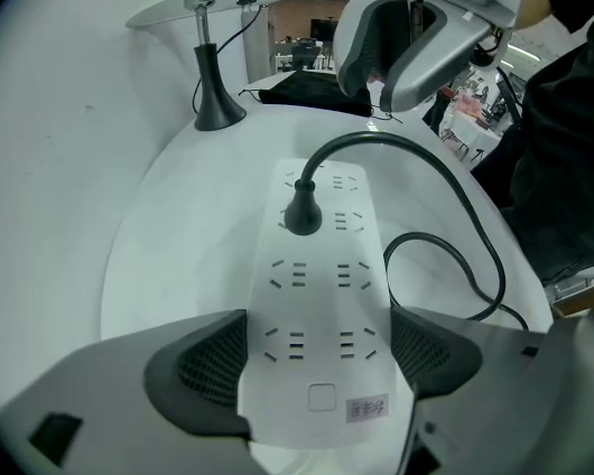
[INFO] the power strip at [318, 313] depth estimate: 9.9 cm.
